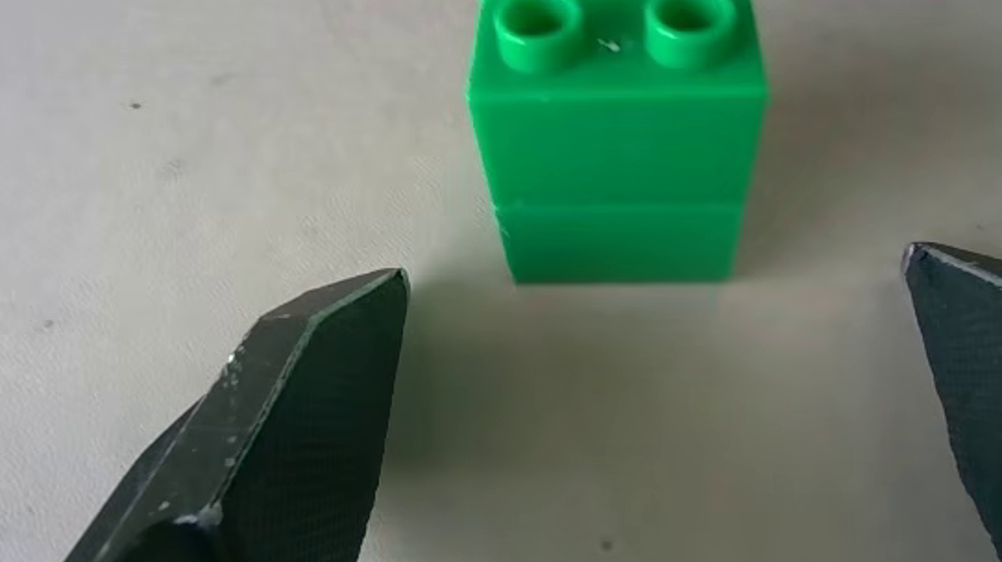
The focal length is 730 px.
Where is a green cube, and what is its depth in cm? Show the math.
Pixel: (616, 100)
Endpoints: (468, 89), (768, 89)
Apparent size = 768 - 468 = 300 px
Actual size: about 3.1 cm
Distance from the camera = focal length * actual size / apparent size = 730 * 3.1 / 300 = 7.5 cm
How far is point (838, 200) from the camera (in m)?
0.107
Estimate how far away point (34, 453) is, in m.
0.094
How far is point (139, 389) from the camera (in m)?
0.098
